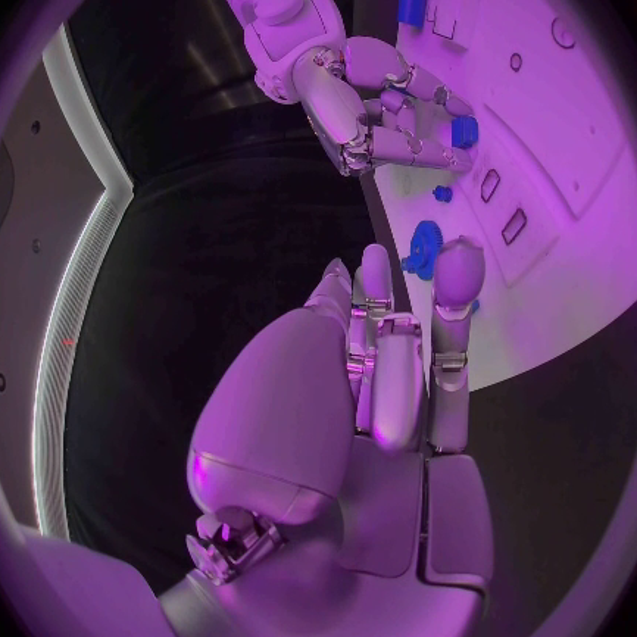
**Camera distance of pixel column 191, row 150 (centimeters)?**
99.1

**distance camera pixel column 168, row 324
In centimeters, please.**
65.4

**Need to know the nearer one: pixel column 193, row 346 or pixel column 237, row 125.**
pixel column 193, row 346

**How far off is pixel column 193, row 346 from pixel column 237, row 125 (centimeters)?**
104.4

**Tell me the distance between the camera and pixel column 215, row 234. In centimeters, please.**
80.9

**camera-to-pixel column 171, row 181 minus camera-to-pixel column 178, row 272 (centimeters)?**
24.6

